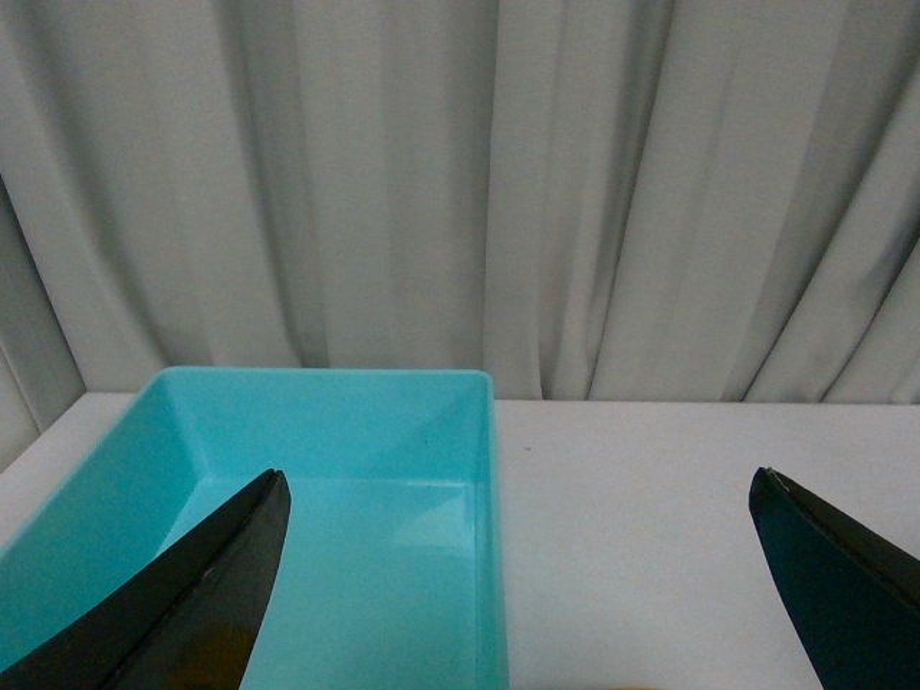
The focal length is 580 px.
Operator question: how far should I jog the arm left/right and up/down to center on the light blue bin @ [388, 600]? Answer: Move 2.1 inches to the left and 9.8 inches down to align with the light blue bin.
distance from camera to the light blue bin? Answer: It's about 14.4 inches away.
